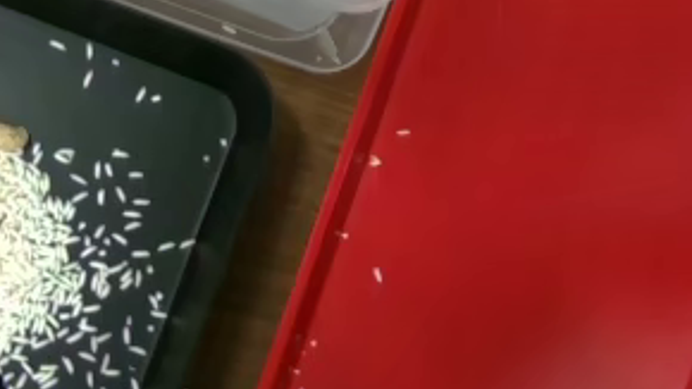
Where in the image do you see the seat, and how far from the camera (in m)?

no seat in this image

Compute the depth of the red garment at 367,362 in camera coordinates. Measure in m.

no red garment visible

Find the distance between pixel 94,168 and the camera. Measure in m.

0.31

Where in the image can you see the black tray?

182,84

